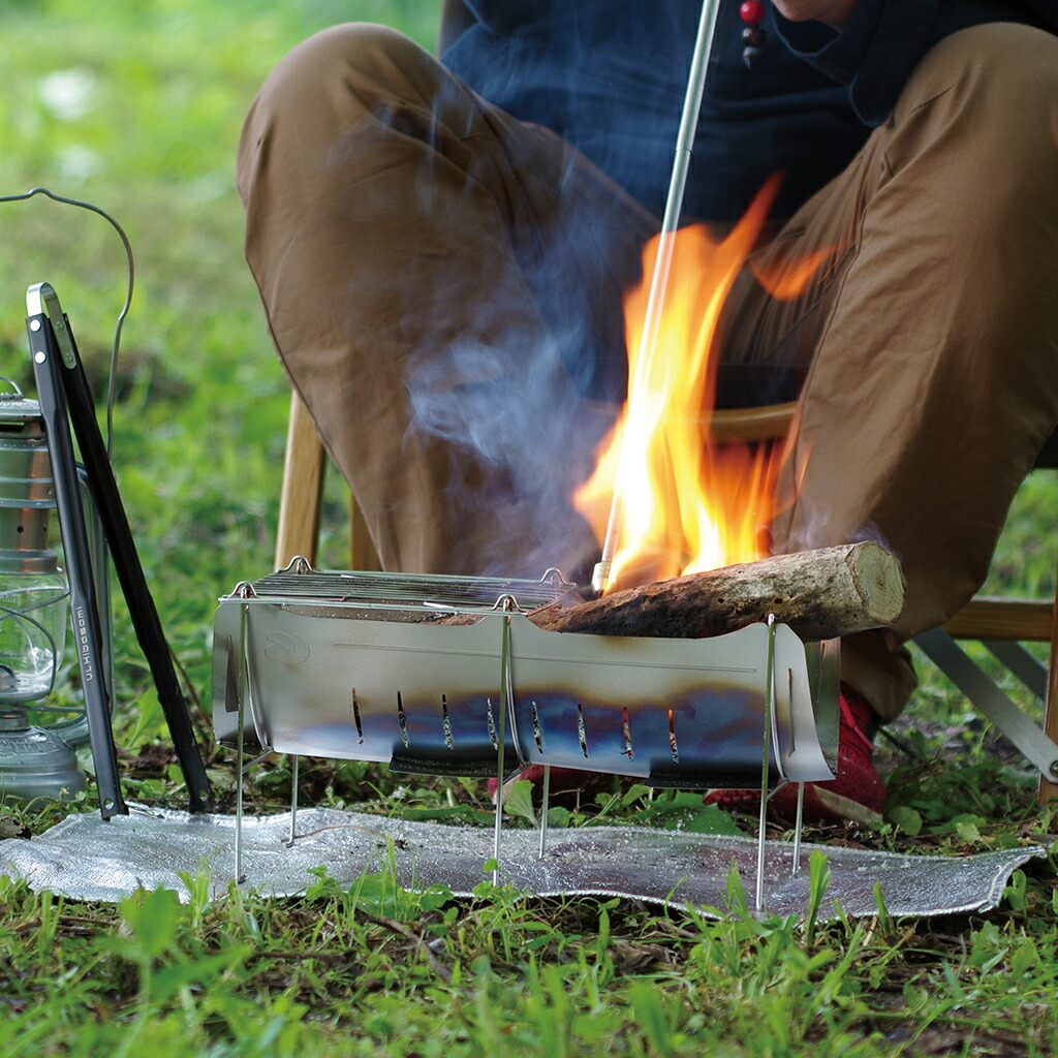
Operator: Given the burning log at pixel <748, 599> and the surface at <654, 122>, return the one closer to the camera.
A) the surface at <654, 122>
B) the burning log at pixel <748, 599>
Robot: B
Operator: Tell me the distance from the camera to the red shoe at pixel <834, 794>.
A) 2.39 m
B) 1.29 m
Robot: B
Operator: At what distance from the camera does the stainless steel fire pit at pixel <510, 682> appear?
A) 2.38 m
B) 0.54 m
C) 1.13 m
Robot: C
Operator: How far does the surface at <722, 195> lie from the point of view of this shot?
A) 1.52 m
B) 2.20 m
C) 4.62 m
D) 3.19 m
Robot: A
